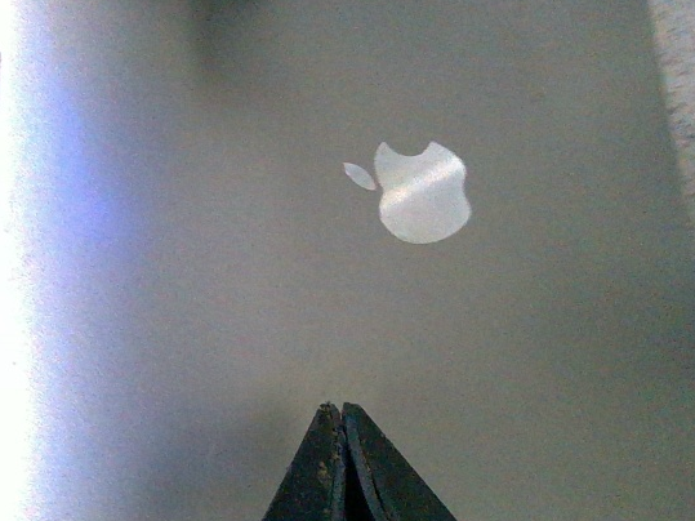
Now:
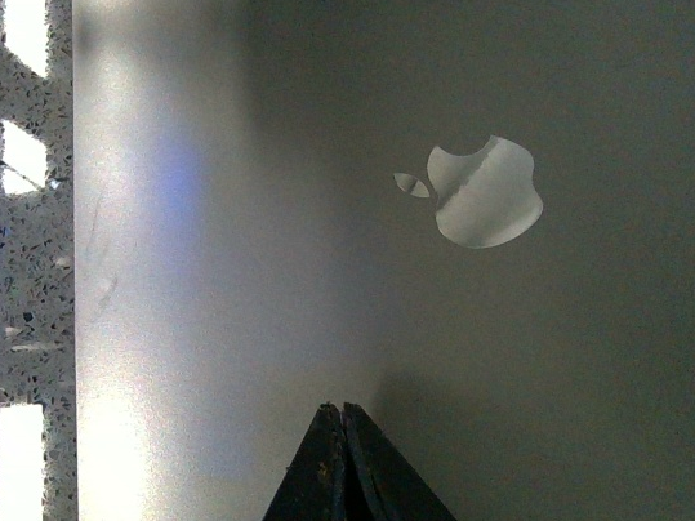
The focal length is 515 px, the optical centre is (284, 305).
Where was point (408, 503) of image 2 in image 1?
on the gripper
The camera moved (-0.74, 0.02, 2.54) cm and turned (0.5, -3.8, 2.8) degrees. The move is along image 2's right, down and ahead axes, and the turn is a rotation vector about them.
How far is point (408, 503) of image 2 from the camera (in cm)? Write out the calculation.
Same point in image 1: it moves with the camera, so can't triangulate
Depth ≈ 7.1 cm
